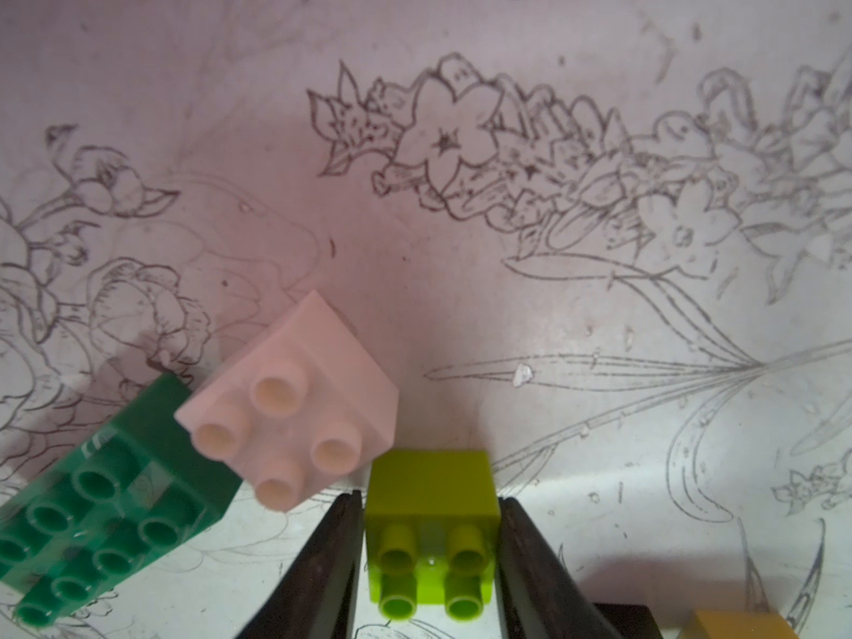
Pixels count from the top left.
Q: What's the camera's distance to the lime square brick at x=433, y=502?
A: About 8.4 centimeters.
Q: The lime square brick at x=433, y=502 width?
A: About 3.1 centimeters.
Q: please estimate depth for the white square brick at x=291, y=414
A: About 6.7 centimeters.
